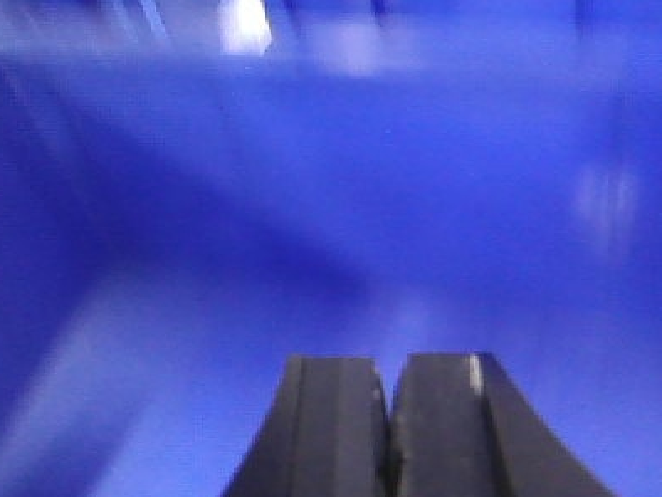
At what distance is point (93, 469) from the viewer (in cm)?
46.2

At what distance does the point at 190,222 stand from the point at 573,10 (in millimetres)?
282

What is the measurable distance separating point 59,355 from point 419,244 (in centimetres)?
22.2

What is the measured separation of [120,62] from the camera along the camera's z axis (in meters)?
0.43

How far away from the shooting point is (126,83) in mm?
436

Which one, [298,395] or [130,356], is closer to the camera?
[298,395]

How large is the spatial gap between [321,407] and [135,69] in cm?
36.1

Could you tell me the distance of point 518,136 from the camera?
0.35 metres

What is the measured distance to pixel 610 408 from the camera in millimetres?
418

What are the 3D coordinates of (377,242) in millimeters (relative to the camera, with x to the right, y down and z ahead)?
(25, -3, 444)

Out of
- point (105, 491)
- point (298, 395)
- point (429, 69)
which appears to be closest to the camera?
point (298, 395)

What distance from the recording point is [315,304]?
488mm

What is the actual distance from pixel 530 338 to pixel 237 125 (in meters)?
0.19

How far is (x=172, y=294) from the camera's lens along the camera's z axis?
0.53 metres

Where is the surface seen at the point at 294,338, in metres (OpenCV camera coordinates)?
(-0.020, 0.050, 0.469)

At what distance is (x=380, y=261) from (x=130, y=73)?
0.17m

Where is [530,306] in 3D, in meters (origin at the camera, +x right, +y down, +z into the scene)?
(0.107, 0.031, 0.447)

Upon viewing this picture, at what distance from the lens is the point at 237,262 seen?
51.2 cm

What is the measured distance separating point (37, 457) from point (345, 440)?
41.7cm

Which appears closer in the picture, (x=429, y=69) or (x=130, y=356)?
(x=429, y=69)

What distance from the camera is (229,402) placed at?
0.47 m

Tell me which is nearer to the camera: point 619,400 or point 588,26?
point 619,400

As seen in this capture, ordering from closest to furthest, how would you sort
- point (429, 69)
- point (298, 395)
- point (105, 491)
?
point (298, 395) < point (429, 69) < point (105, 491)
